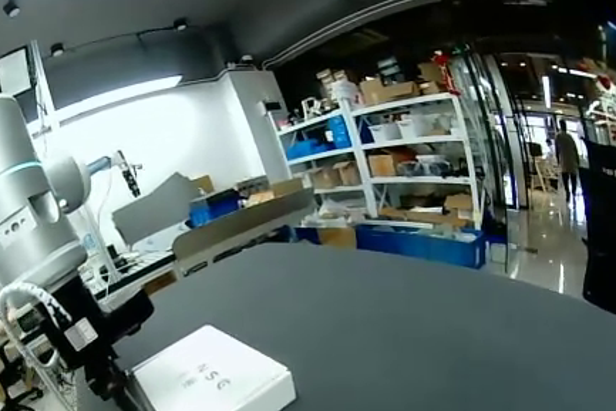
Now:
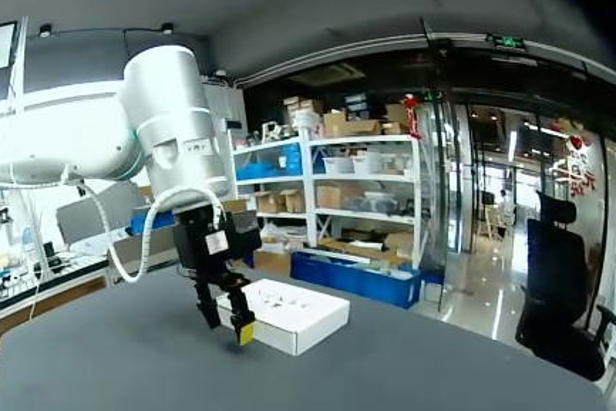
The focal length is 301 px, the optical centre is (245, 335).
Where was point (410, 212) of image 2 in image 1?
[464, 172]
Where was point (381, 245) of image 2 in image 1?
[442, 208]
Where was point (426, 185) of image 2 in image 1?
[474, 142]
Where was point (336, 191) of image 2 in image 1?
[388, 158]
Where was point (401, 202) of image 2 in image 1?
[454, 162]
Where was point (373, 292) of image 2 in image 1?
[441, 256]
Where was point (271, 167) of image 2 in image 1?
[318, 142]
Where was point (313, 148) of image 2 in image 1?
[357, 118]
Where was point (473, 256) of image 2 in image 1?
[531, 212]
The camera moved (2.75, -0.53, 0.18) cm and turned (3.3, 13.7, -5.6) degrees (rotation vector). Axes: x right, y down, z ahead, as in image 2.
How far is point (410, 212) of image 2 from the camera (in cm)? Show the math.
Match in image 1: (464, 172)
Lens distortion: too large to triangulate
Depth by eye ≈ 219.0 cm
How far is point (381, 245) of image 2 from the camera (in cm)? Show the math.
Match in image 1: (442, 208)
Lens distortion: too large to triangulate
Depth by eye ≈ 255.2 cm
